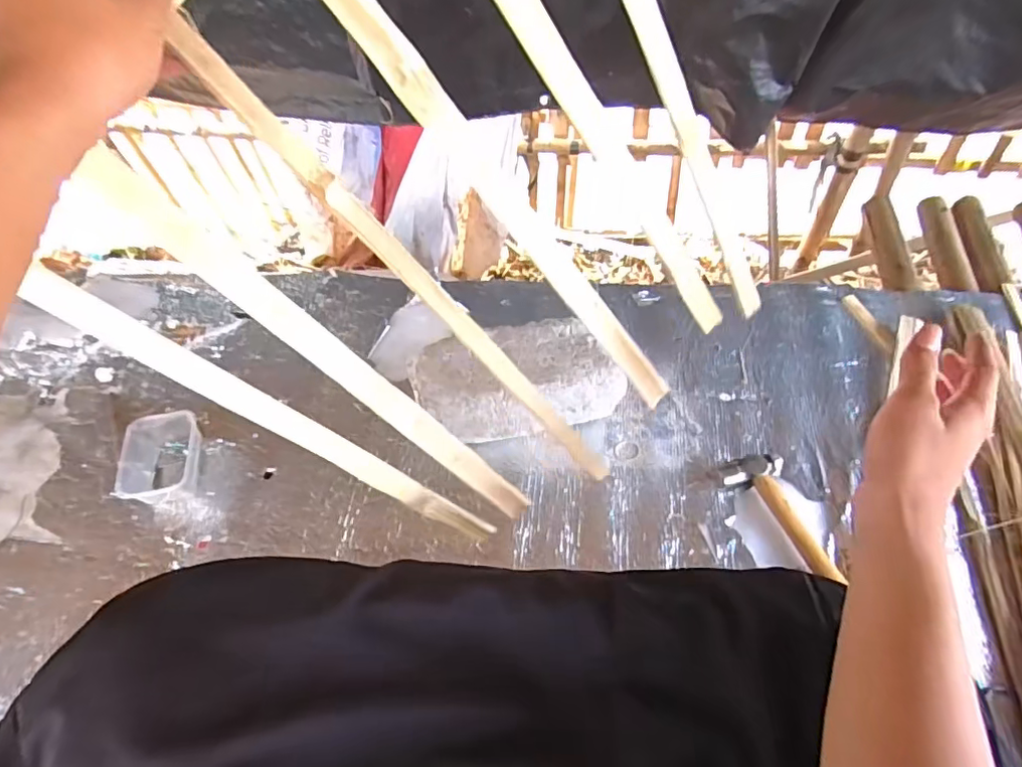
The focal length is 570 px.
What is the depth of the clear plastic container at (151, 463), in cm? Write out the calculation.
Edges: (157, 414), (157, 503)
True span: about 11.0 cm
Span in pixels = 503 - 414 = 89 px
Depth = focal length * true span / span in pixels = 570 * 11.0 / 89 = 70.4 cm
